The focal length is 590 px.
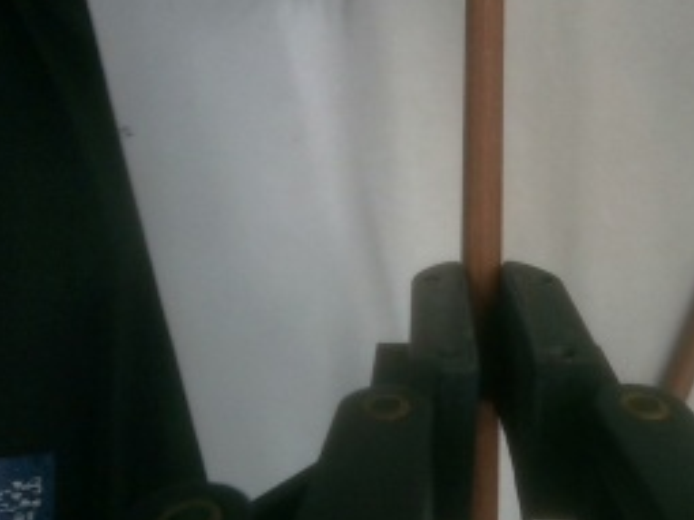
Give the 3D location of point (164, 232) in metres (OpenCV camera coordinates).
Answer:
(-0.047, -0.007, 0.164)

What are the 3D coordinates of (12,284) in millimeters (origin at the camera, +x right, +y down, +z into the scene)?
(-98, 7, 190)

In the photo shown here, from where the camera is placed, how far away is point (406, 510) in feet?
0.174

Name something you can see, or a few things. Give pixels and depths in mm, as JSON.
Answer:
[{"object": "thin brown chopstick", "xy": [483, 107], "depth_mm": 86}]

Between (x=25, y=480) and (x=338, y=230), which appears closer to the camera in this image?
(x=338, y=230)

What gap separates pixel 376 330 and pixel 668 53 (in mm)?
115

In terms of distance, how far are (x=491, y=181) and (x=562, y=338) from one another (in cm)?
2.6

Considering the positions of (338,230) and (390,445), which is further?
(338,230)

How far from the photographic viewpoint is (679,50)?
159mm

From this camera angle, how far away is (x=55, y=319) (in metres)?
0.191

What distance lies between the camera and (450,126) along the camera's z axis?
16.1 centimetres

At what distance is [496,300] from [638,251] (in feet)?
0.297

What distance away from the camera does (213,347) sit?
16.4 cm

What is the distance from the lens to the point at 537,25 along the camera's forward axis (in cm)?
16.0

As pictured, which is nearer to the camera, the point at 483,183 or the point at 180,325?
the point at 483,183

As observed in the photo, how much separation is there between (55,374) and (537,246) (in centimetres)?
14.9

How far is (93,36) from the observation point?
0.166m

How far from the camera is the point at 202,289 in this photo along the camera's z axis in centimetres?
16.4
